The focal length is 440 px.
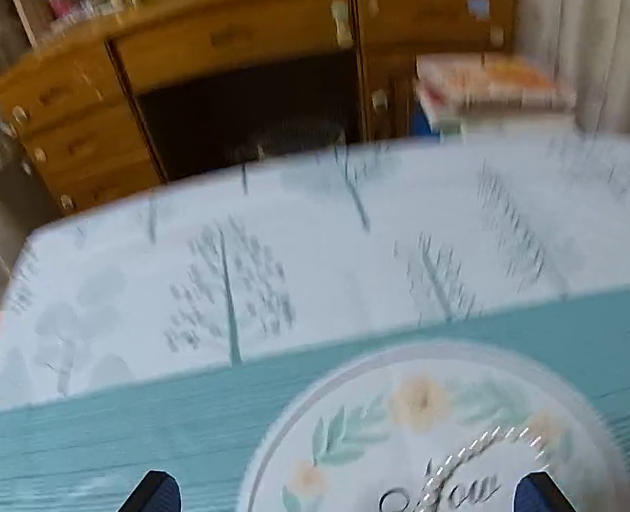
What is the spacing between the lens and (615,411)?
0.19m

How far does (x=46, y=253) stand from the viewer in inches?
14.25

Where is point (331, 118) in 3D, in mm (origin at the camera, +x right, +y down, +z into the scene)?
(34, -325, 1009)

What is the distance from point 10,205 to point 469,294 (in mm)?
1196

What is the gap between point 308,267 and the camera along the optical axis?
0.960 ft

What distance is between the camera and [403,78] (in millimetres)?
909

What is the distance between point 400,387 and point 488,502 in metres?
0.08

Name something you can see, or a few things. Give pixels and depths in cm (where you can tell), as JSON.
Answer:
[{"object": "wooden desk", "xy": [259, 49], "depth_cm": 85.7}, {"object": "pearl bracelet", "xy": [478, 496]}]

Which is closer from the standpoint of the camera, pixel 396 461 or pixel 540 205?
pixel 396 461

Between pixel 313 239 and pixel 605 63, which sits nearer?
pixel 313 239

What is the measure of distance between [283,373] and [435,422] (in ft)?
0.29

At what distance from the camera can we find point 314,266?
29.2 cm

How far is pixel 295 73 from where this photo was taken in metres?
0.91

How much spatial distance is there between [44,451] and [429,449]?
0.23 meters

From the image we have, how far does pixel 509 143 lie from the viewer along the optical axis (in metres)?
0.37

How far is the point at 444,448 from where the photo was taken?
19.5cm

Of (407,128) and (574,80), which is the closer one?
(574,80)

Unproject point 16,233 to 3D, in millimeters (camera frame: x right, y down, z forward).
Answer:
(-818, -111, 1029)
